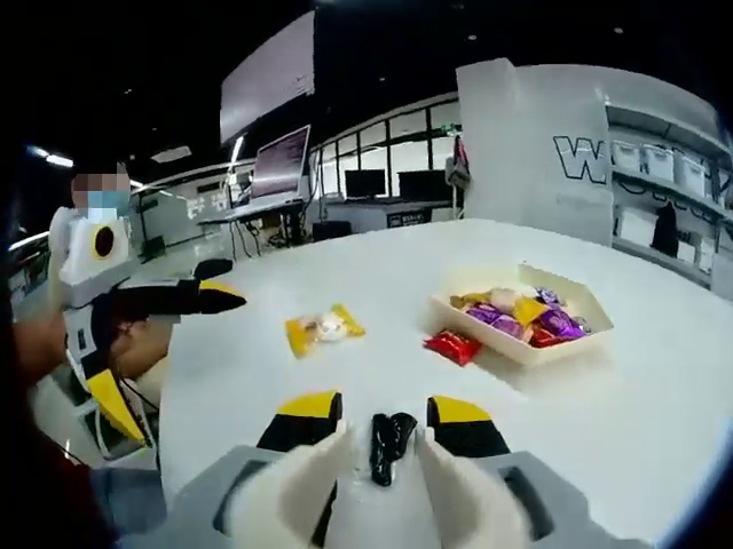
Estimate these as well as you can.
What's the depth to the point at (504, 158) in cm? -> About 207 centimeters.
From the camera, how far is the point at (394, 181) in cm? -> About 412 centimeters.
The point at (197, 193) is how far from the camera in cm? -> About 428 centimeters.
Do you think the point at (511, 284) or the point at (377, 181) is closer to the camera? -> The point at (511, 284).
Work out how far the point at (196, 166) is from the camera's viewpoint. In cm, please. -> About 401 centimeters.
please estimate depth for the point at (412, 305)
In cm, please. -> About 29 centimeters.
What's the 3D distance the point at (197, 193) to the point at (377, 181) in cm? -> About 469 centimeters.
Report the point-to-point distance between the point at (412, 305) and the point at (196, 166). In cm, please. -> About 649 centimeters.
